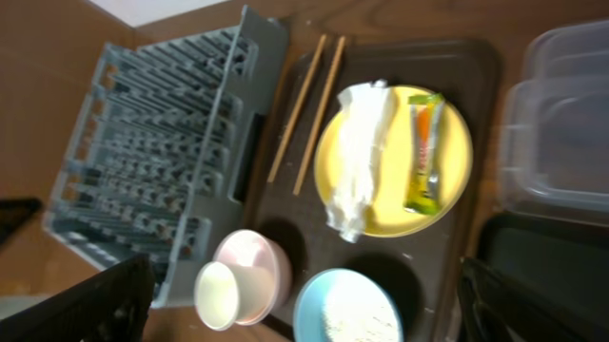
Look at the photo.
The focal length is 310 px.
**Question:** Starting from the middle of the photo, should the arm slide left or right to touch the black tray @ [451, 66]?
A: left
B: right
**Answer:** B

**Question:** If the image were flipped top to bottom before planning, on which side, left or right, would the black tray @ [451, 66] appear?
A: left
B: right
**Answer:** B

